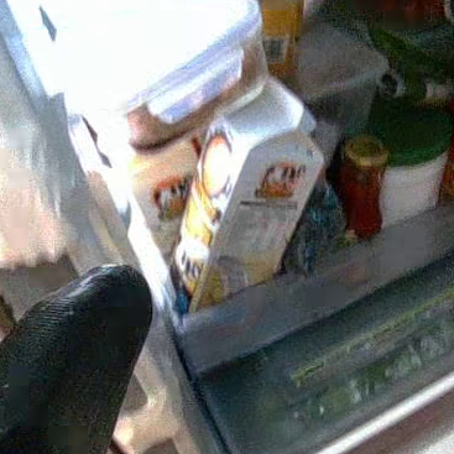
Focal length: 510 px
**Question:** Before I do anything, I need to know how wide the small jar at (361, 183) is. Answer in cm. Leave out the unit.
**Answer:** 4.0

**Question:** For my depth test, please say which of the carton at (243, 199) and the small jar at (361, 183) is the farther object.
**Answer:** small jar

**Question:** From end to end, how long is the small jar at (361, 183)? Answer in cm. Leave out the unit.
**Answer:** 9.4

